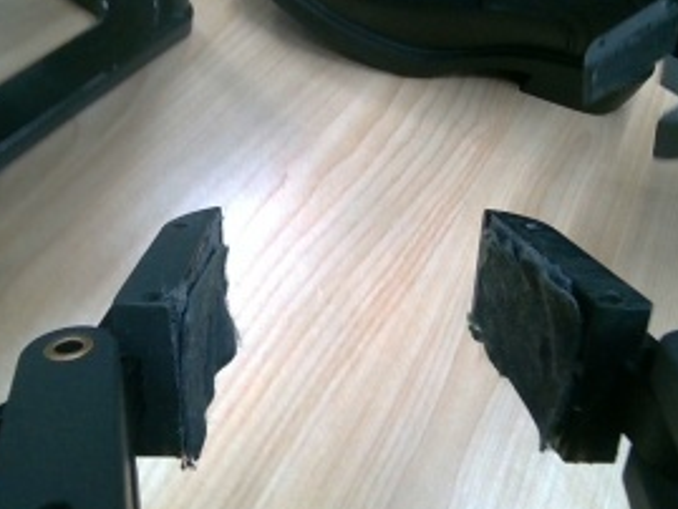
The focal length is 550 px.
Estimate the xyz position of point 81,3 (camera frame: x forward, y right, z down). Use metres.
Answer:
(0.277, -0.137, -0.134)

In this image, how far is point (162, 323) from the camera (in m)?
0.070

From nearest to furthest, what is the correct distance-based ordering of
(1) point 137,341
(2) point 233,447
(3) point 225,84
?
(1) point 137,341 < (2) point 233,447 < (3) point 225,84

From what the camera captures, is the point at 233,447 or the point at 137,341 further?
the point at 233,447

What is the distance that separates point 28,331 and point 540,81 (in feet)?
1.103

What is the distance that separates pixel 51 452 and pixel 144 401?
2.2cm

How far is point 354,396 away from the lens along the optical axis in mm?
233

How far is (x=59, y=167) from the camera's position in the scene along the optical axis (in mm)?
234

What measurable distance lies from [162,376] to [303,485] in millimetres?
154

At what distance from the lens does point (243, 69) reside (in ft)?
0.988

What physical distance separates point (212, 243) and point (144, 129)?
0.619ft

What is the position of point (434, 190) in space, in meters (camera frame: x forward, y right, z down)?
(0.307, 0.052, -0.036)

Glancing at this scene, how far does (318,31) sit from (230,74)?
0.060m

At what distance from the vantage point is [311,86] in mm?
313

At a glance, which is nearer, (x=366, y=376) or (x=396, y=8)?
(x=366, y=376)

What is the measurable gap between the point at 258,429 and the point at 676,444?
0.170 metres

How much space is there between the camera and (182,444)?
7.7cm

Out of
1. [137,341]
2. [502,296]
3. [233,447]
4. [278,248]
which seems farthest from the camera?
[278,248]

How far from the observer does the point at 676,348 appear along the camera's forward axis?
70mm

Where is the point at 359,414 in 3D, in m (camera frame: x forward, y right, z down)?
(0.230, 0.008, 0.067)

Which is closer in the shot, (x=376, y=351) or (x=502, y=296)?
(x=502, y=296)

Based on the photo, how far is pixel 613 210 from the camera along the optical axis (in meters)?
0.352

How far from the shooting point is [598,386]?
78 millimetres
